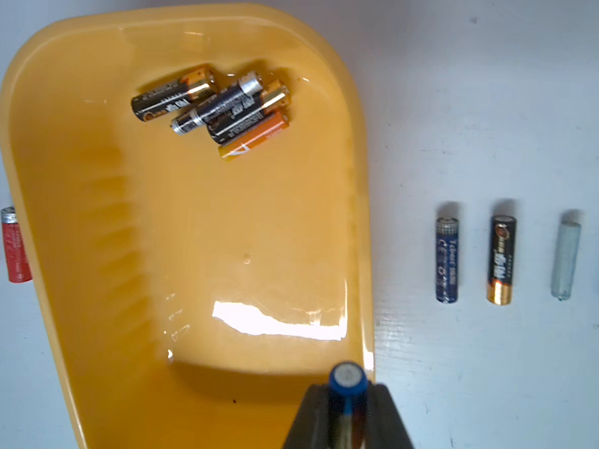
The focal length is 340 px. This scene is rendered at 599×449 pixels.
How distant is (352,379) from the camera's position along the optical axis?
9.0 cm

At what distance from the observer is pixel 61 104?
18.6 centimetres

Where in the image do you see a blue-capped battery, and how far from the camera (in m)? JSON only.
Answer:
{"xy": [347, 381], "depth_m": 0.090}

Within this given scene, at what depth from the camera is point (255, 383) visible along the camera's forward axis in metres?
0.255

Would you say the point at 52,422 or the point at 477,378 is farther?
the point at 52,422

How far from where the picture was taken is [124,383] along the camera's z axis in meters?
0.233

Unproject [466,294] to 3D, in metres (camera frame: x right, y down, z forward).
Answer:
(0.106, 0.041, 0.207)

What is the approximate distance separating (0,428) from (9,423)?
0.012 metres

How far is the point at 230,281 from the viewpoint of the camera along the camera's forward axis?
9.35 inches

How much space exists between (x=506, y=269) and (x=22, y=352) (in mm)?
352

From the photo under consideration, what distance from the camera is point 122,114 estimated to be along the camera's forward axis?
21.9 centimetres

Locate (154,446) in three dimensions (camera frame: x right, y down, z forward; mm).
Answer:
(-88, 128, 233)

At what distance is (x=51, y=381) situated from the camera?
0.298m

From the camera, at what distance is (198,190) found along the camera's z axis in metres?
0.225

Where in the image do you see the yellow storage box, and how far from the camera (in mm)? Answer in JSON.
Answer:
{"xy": [64, 284], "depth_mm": 196}

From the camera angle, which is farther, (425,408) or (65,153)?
(425,408)

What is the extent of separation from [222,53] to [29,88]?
8.7 cm

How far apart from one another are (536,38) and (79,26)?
21.5cm

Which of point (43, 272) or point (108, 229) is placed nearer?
point (43, 272)
